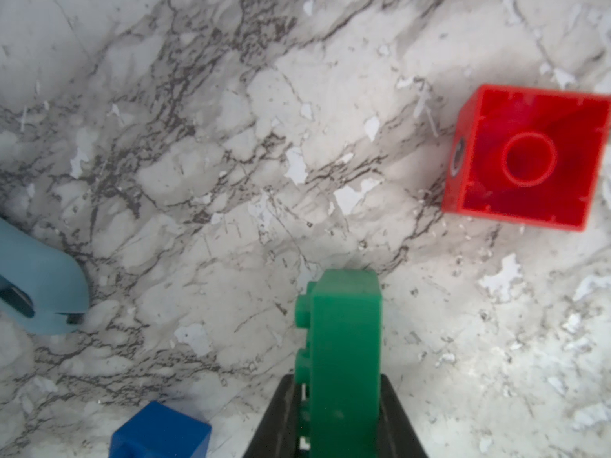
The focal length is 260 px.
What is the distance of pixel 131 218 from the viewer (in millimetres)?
123

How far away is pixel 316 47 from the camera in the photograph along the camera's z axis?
98mm

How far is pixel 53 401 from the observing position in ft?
0.465

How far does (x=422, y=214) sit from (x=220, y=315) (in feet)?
0.296

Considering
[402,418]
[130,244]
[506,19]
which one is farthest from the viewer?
[130,244]

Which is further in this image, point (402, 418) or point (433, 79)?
point (433, 79)

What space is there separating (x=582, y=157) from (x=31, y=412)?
0.250 metres

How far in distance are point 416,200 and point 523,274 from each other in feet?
0.142

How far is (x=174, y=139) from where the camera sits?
0.379 ft

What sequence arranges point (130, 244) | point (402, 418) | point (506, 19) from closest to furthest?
point (402, 418)
point (506, 19)
point (130, 244)

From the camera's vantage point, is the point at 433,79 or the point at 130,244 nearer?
the point at 433,79

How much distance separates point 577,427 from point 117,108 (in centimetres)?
21.2

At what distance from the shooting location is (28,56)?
0.431 ft

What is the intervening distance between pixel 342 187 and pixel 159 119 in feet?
0.267

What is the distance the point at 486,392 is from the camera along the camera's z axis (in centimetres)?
9.0

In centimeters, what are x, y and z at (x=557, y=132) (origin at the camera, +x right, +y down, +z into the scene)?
(7.1, -2.6, 6.9)

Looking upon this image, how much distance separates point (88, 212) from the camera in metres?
0.129

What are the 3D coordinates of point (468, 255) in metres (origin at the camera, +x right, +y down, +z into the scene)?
(0.058, 0.009, 0.089)

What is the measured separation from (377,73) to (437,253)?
0.064 metres

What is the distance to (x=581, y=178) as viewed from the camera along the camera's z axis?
62 mm

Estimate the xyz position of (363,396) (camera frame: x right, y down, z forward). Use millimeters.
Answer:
(15, 39, 64)

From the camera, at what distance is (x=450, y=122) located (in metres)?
0.088

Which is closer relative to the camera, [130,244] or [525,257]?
[525,257]
